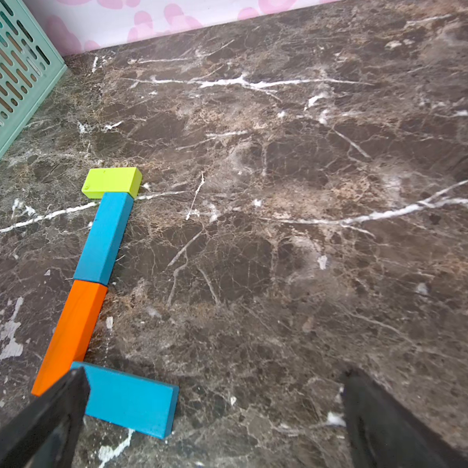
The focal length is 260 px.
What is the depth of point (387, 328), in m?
0.18
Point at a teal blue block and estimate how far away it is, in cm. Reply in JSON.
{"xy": [133, 402], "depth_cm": 18.9}
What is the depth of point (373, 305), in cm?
19.2
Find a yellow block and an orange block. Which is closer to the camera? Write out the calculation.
Yellow block: at (115, 179), depth ≈ 28.5 cm
Orange block: at (71, 340), depth ≈ 22.0 cm
Depths: 22.0 < 28.5
Answer: orange block
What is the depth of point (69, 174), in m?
0.33
